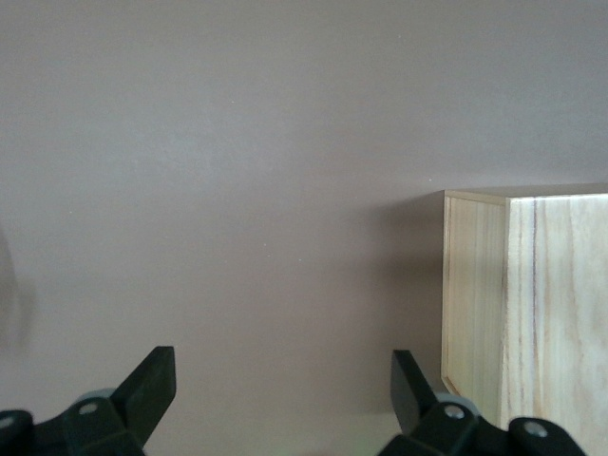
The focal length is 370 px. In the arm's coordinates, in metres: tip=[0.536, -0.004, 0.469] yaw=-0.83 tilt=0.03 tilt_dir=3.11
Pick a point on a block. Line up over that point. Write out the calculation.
Block: at (524, 349)
Going straight down, the gripper lands at: (307, 237)
Offset right in the image ≈ 0.264 m
Offset up in the image ≈ -0.113 m
Image right, in the arm's axes = (cos(yaw), sin(yaw)) = (cos(-0.83), sin(-0.83)) = (0.675, -0.738)
Image up, in the arm's axes = (-sin(yaw), cos(yaw)) = (0.738, 0.675)
Move = offset right · image right + offset up · image up = 0.264 · (0.675, -0.738) + (-0.113) · (0.738, 0.675) = (0.095, -0.271) m
New position = tip + move = (0.536, -0.004) + (0.095, -0.271) = (0.631, -0.275) m
Distance to move = √(0.095² + (-0.271)²) = 0.287 m
Lined up before moving (within 0.02 m)? 0.287 ≥ 0.02, so no
